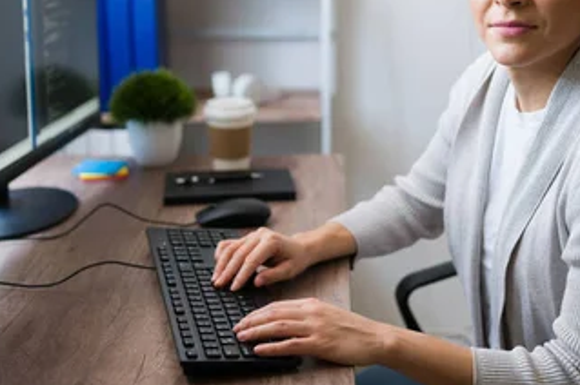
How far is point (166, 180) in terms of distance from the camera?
1.92 metres

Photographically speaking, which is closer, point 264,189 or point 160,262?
point 160,262

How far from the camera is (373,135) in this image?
2.80 metres

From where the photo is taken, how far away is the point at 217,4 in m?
2.71

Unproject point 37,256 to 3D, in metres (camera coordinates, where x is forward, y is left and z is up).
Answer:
(1.62, 0.37, -0.09)

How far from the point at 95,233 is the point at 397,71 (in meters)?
1.24

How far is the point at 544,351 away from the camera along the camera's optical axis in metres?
1.26

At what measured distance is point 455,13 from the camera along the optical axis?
2.68 meters

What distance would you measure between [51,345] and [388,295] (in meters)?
1.70

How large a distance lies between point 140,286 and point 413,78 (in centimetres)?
142

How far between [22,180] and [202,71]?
0.85 metres

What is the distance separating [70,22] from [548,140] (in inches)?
36.8

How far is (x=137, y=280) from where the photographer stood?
59.4 inches

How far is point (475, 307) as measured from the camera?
5.10 feet

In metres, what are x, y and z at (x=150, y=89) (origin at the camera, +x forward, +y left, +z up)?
(2.01, 0.26, 0.19)

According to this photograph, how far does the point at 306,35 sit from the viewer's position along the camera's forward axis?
2718mm

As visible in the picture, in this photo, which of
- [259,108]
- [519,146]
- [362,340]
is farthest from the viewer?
[259,108]

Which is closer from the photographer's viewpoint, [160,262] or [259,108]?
[160,262]

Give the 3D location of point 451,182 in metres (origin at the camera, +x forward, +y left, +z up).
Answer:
(1.64, -0.25, 0.01)

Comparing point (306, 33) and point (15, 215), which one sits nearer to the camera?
point (15, 215)

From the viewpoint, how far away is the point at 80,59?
201cm

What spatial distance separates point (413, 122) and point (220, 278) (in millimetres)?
1440

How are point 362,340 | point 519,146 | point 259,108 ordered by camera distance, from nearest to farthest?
point 362,340, point 519,146, point 259,108
